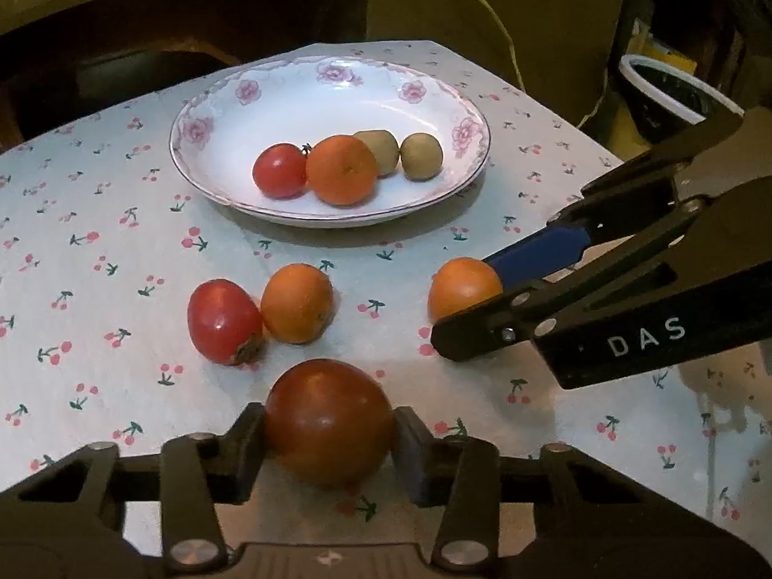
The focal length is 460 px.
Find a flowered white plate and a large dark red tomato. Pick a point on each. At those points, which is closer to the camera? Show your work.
Flowered white plate: at (302, 101), depth ≈ 29.6 cm
Large dark red tomato: at (330, 419), depth ≈ 12.5 cm
Compare the depths: 12.5 < 29.6
Answer: large dark red tomato
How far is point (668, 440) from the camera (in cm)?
15.3
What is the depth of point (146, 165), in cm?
27.1
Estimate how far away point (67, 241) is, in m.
0.227
